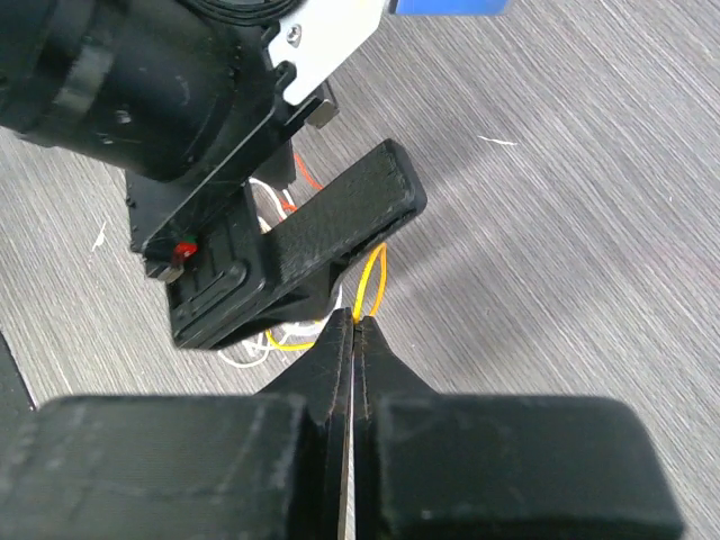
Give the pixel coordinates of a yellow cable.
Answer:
[362, 285]

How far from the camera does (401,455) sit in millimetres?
33

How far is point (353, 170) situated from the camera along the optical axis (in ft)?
0.418

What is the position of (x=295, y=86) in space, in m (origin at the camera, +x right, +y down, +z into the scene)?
(-0.018, -0.050, 0.119)

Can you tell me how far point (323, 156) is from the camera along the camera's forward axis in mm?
307

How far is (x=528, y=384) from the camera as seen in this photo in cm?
26.8

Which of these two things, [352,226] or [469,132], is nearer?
[352,226]

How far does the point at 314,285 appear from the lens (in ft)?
0.572

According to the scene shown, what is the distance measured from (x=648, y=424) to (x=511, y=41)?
26.0cm

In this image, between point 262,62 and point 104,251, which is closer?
point 262,62

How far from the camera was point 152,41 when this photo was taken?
11.0cm

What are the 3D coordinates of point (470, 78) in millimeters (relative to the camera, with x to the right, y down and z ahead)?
(75, -131, 300)

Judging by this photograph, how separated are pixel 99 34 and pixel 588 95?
11.33 inches

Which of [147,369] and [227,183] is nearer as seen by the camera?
[227,183]

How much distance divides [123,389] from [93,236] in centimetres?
11.4

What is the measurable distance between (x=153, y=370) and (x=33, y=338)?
100mm

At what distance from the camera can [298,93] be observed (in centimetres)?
11.8

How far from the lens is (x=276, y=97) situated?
0.117 metres
